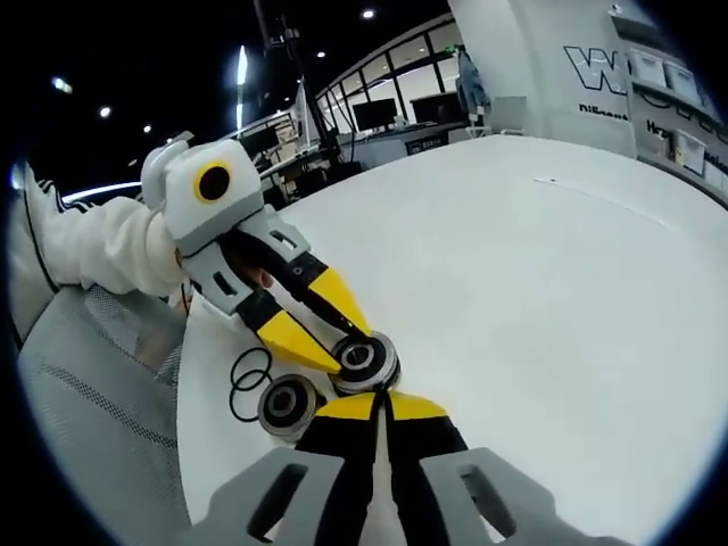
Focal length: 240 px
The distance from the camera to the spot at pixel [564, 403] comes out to 8 centimetres.
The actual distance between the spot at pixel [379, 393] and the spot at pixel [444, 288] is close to 10 centimetres.
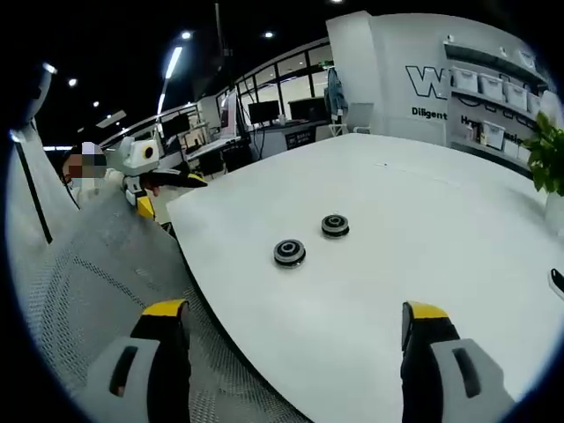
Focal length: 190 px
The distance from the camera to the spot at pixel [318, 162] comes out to 62 centimetres.
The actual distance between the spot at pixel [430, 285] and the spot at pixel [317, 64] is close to 405 centimetres.
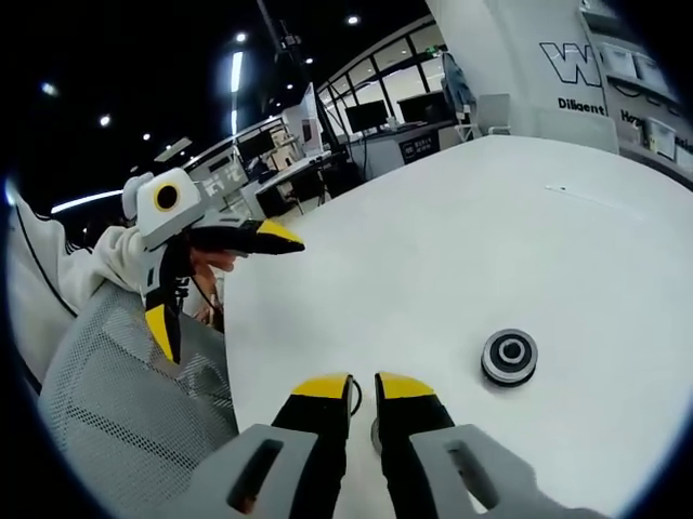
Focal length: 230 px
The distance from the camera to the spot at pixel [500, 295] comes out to 18 centimetres.
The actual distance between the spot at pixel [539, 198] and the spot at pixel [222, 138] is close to 615 centimetres.
